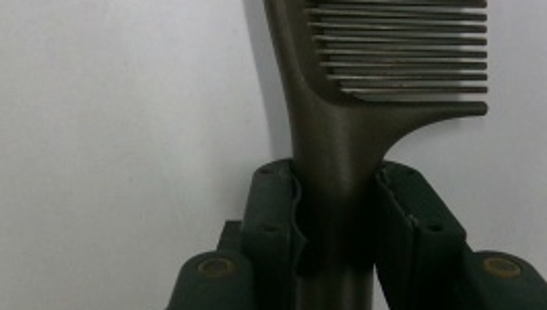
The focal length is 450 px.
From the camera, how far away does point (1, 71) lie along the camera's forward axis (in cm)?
9.8

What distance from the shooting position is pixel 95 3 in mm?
97

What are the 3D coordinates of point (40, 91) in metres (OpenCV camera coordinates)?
(-0.050, -0.013, 0.100)

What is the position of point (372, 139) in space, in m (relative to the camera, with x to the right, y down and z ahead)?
(0.019, -0.003, 0.083)

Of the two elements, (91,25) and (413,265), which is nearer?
(413,265)

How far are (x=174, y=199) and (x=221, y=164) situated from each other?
14 millimetres

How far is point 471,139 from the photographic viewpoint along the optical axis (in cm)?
10.8

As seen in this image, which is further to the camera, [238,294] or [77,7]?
[77,7]

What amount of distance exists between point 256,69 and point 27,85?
49mm

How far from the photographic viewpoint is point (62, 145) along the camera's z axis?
0.334ft

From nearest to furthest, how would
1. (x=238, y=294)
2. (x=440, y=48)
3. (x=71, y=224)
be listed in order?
(x=238, y=294)
(x=440, y=48)
(x=71, y=224)

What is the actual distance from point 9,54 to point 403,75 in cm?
8.1

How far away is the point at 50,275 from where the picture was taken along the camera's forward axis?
0.11 m

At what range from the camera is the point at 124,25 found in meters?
0.10

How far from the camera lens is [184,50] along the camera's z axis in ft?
0.33

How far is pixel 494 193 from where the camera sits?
4.37 inches

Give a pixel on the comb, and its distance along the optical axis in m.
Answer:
(376, 25), 0.081 m
